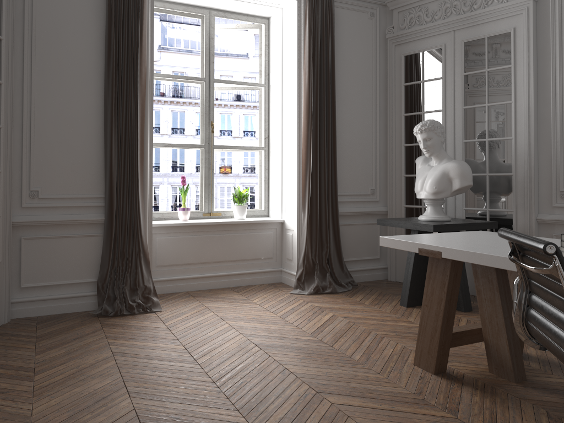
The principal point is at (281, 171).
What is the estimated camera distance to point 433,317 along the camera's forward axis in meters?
2.77

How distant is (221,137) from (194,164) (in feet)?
2.13

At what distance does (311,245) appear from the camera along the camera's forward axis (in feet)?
16.3

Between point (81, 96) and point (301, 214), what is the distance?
2371mm

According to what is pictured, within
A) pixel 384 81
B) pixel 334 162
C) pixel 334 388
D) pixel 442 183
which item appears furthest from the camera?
pixel 384 81

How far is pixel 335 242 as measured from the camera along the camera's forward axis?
512 centimetres

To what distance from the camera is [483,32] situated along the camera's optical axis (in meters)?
4.69

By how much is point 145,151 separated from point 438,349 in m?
2.89

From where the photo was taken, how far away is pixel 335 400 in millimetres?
2439

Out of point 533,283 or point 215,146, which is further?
point 215,146

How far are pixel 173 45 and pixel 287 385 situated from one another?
663 cm

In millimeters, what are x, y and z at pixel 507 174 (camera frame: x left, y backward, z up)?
(-2080, -4490, -27)

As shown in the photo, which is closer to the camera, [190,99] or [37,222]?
[37,222]

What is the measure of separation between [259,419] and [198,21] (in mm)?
7198

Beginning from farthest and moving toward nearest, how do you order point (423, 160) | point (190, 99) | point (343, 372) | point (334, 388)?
point (190, 99) > point (423, 160) > point (343, 372) > point (334, 388)

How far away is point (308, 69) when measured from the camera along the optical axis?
198 inches

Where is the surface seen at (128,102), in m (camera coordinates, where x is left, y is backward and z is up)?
(1.34, -4.25, 0.61)

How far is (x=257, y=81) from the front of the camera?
855 centimetres

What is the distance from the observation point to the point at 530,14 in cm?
436

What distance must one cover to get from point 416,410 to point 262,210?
11.4 feet

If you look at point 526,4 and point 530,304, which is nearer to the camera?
point 530,304

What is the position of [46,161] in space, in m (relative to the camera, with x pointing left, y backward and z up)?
(1.95, -4.04, 0.09)

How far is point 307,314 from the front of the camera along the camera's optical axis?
4.04m
